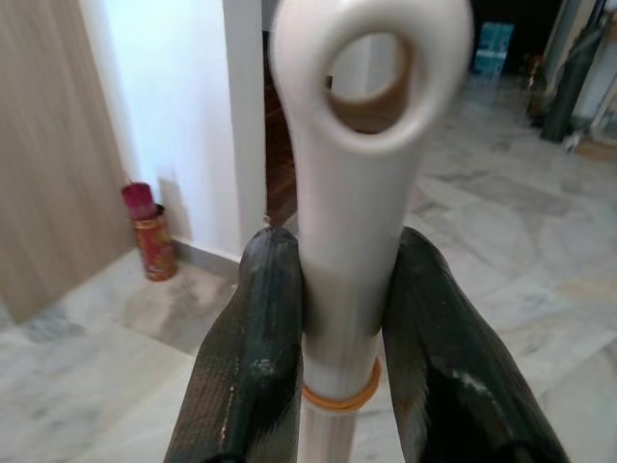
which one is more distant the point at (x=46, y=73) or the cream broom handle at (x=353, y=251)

the point at (x=46, y=73)

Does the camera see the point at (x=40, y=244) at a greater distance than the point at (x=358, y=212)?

yes

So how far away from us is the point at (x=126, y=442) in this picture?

813 millimetres

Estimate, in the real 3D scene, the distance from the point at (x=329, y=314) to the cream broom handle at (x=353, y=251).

18 millimetres

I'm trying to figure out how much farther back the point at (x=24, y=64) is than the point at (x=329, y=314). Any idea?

794 millimetres

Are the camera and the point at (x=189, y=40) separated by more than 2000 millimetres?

no

